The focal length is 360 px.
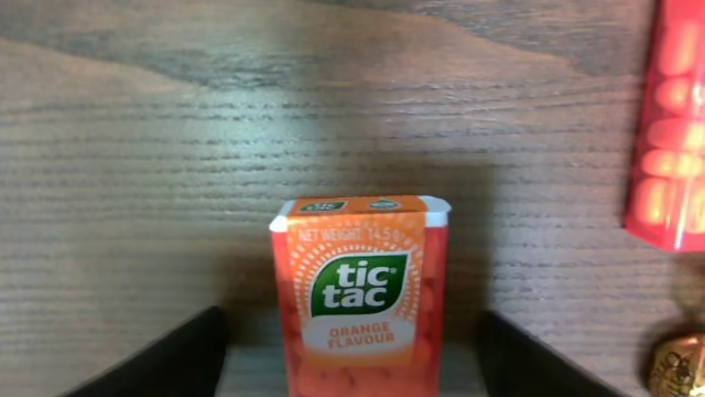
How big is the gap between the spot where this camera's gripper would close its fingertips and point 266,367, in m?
0.026

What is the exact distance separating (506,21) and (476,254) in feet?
0.181

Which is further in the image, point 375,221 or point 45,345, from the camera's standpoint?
point 45,345

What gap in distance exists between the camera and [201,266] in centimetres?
9.3

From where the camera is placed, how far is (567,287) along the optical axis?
9.3 centimetres

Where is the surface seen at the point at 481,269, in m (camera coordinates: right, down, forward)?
(0.036, 0.018, 0.093)

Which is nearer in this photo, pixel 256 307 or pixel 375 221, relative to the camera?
pixel 375 221

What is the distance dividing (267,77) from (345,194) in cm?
3.3

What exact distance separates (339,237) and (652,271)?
0.083m

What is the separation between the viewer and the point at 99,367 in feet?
0.332

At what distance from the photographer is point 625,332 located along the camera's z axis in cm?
9.6

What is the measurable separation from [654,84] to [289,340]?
0.102 m

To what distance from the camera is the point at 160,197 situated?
8.9 cm

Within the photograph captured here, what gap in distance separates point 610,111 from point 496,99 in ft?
0.090

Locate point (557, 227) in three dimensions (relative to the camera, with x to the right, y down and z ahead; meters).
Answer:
(0.054, 0.007, 0.090)

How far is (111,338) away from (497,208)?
0.360 ft

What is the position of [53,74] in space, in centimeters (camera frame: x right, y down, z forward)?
(-6.8, -2.9, 8.3)

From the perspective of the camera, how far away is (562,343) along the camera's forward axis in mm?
97

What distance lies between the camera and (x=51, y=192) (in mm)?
89

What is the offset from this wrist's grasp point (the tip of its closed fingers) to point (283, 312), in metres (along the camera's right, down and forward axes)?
(-0.014, -0.010, -0.015)

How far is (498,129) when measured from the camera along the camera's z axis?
84mm

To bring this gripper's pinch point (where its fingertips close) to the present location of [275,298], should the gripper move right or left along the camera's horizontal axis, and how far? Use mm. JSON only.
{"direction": "left", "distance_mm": 19}

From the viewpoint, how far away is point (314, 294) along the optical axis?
0.078m
